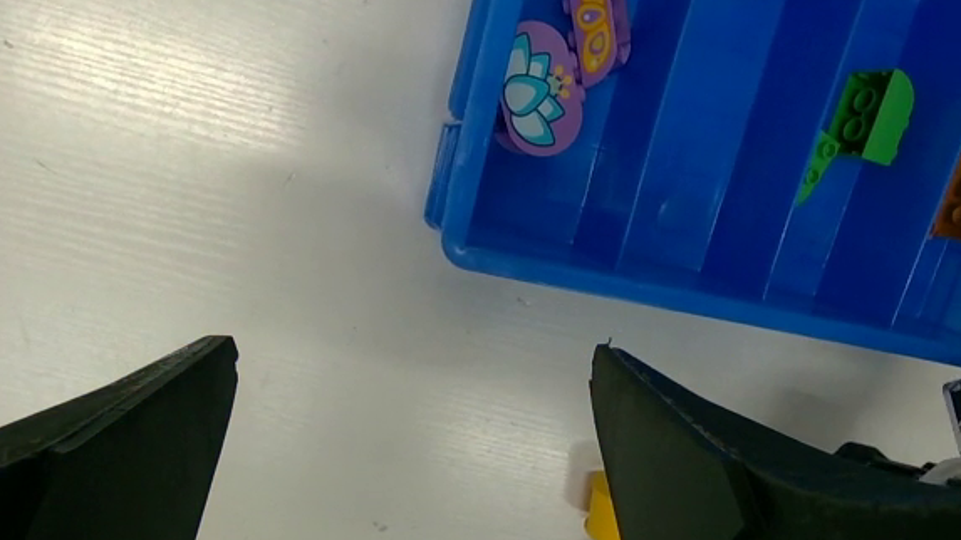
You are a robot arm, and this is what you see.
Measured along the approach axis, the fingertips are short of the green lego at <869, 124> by 208 mm.
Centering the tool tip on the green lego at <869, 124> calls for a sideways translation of 237 mm right.
